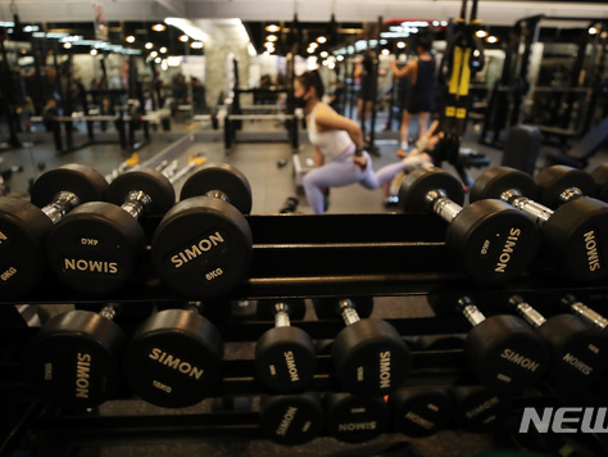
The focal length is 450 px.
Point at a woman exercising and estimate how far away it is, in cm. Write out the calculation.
Location: (337, 146)
Edge pixels: (296, 78), (371, 189)
Apparent size = √((371 − 296)² + (189 − 78)²) = 134 px
Physical size ≈ 96.6 cm
Depth = focal length × physical size / apparent size = 450 × 96.6 / 134 = 324.4 cm
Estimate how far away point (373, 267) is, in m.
1.36
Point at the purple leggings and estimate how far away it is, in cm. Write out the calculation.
Location: (345, 177)
Edge pixels: (304, 188), (405, 163)
Apparent size = √((405 − 304)² + (188 − 163)²) = 104 px
Physical size ≈ 75.8 cm
Depth = focal length × physical size / apparent size = 450 × 75.8 / 104 = 328.0 cm
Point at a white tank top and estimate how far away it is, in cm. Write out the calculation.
Location: (327, 137)
Edge pixels: (308, 118), (341, 152)
Apparent size = √((341 − 308)² + (152 − 118)²) = 47 px
Physical size ≈ 34.1 cm
Depth = focal length × physical size / apparent size = 450 × 34.1 / 47 = 326.5 cm
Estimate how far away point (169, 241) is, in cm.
120.8
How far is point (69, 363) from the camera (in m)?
1.30
